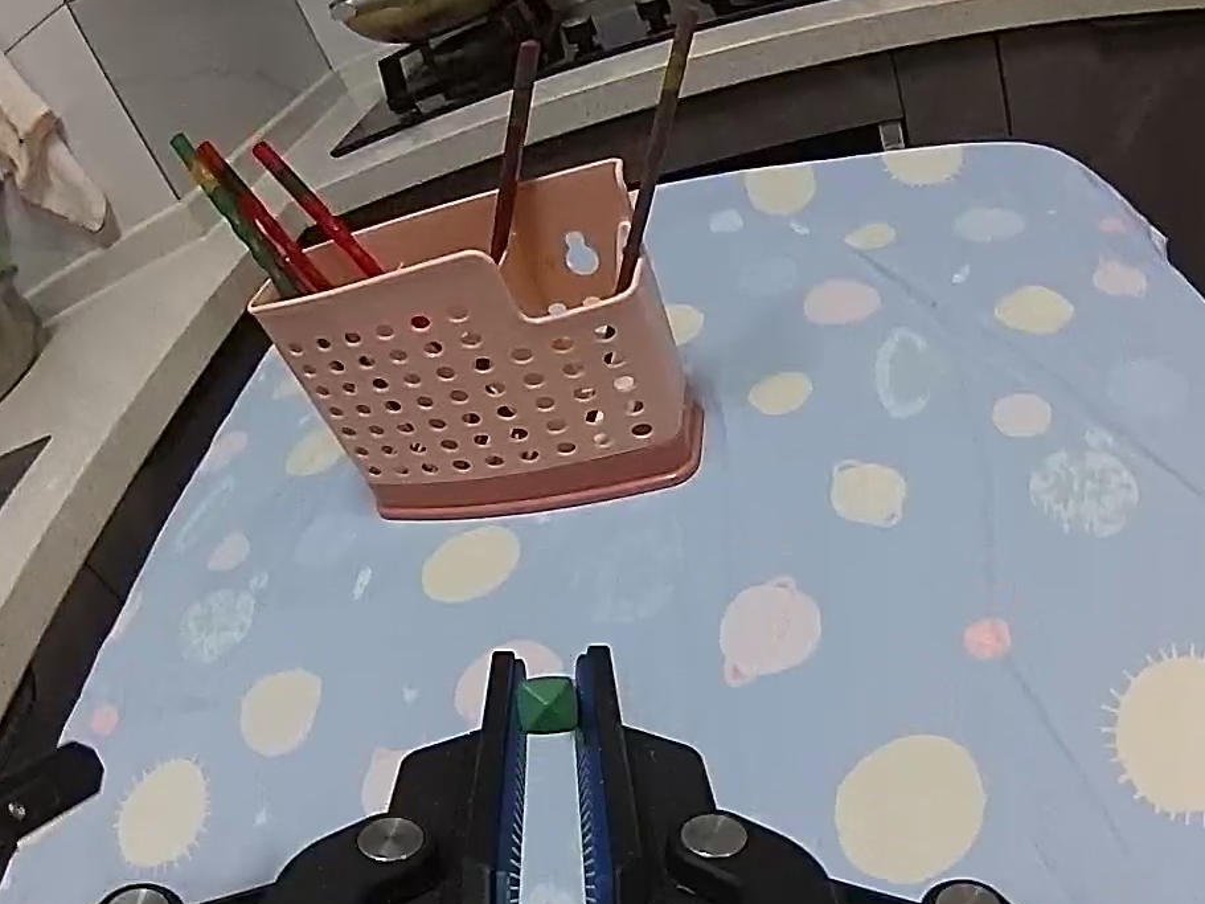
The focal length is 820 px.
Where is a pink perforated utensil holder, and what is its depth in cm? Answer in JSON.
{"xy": [471, 384], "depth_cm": 37.0}
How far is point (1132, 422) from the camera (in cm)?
30.7
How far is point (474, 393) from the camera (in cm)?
37.4
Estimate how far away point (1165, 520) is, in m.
0.268
